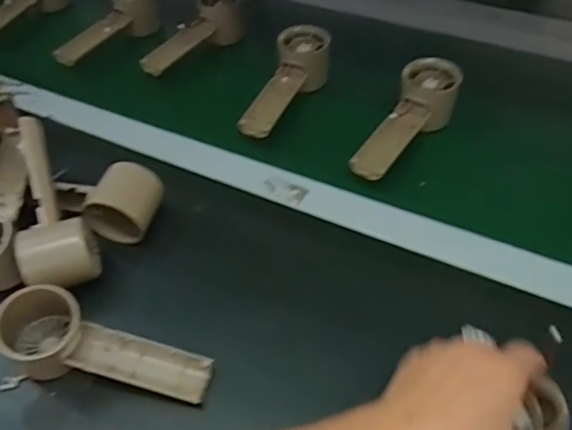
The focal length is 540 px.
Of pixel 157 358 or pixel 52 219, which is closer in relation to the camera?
pixel 157 358

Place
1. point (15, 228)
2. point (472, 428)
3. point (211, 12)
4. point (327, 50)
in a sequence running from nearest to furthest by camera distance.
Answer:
point (472, 428) → point (15, 228) → point (327, 50) → point (211, 12)

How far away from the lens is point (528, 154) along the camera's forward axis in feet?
1.81

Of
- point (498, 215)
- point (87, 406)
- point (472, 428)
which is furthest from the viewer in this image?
point (498, 215)

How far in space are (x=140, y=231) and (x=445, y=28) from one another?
1.623 feet

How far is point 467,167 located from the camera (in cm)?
57.6

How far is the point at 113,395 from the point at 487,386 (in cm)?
26.7

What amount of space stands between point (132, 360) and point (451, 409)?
0.773 feet

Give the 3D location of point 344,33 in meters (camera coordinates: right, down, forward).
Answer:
(0.067, -0.208, 0.622)

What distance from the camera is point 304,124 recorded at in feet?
2.14

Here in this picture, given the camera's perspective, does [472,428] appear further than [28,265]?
No

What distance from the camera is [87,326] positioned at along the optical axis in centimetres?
41.6

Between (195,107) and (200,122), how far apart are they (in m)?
0.02

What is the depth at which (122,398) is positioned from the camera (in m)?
0.41

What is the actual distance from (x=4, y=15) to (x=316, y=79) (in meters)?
0.45

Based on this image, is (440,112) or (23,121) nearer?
(23,121)

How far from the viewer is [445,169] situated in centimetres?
58.2

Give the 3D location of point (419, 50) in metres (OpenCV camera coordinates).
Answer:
(0.142, -0.175, 0.580)

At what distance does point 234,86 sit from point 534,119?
37.5 cm

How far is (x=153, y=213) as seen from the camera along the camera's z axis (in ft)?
1.62

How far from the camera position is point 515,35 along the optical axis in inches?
27.08

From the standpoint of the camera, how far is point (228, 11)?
692mm

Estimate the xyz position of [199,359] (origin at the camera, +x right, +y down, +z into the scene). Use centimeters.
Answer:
(-6.7, 11.1, 41.4)
